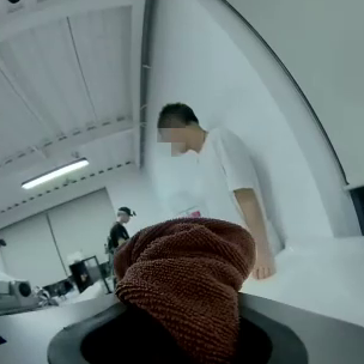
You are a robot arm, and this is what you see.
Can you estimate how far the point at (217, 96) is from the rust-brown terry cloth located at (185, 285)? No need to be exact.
104 cm
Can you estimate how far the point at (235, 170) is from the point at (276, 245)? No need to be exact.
42 cm
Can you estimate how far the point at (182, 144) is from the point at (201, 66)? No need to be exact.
50 cm
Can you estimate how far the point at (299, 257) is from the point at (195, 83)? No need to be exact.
111 cm
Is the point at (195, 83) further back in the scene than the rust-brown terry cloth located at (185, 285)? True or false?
true
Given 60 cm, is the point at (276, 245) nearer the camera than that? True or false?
false
